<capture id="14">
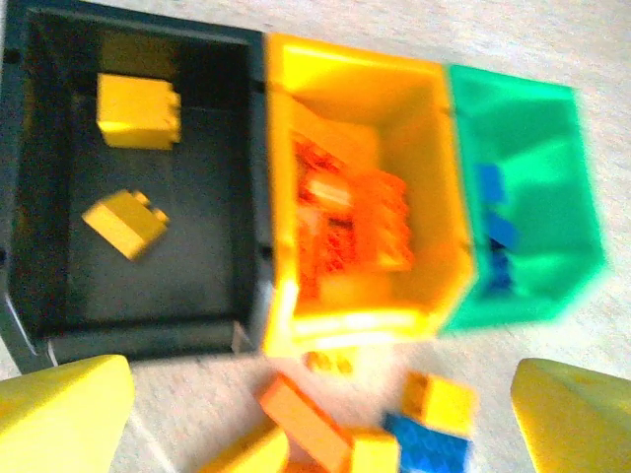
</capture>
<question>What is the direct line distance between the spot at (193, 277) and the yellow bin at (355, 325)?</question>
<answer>About 109 millimeters.</answer>
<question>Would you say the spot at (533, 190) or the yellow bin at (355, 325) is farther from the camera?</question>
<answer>The spot at (533, 190).</answer>
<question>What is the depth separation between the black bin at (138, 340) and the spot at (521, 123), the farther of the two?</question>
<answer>About 118 millimeters.</answer>
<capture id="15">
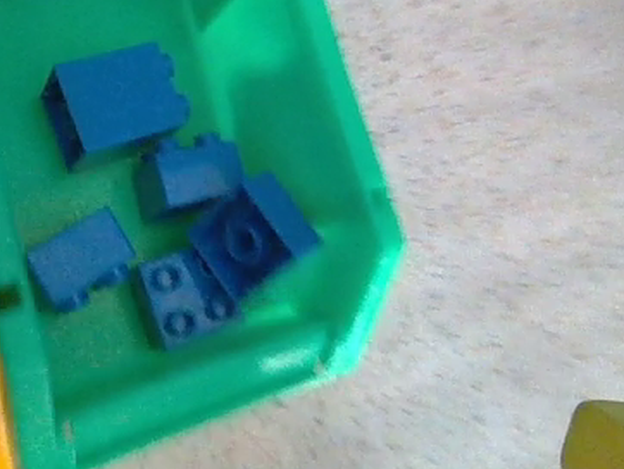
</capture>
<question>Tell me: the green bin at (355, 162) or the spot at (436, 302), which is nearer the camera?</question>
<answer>The green bin at (355, 162).</answer>
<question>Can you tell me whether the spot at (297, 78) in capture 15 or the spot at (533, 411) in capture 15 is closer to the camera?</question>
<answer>The spot at (297, 78) in capture 15.</answer>
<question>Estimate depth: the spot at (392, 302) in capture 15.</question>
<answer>About 301 millimeters.</answer>
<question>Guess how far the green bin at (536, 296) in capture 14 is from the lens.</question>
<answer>About 294 millimeters.</answer>
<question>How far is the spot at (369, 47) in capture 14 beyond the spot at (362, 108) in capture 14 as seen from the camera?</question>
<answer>About 49 millimeters.</answer>
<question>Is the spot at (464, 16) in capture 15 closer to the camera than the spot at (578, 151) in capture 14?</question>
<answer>No.</answer>
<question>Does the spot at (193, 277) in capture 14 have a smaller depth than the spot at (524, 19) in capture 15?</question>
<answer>Yes.</answer>
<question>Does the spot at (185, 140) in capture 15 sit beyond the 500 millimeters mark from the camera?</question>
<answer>No.</answer>
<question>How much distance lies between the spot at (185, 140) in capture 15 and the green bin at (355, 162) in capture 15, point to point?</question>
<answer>About 84 millimeters.</answer>
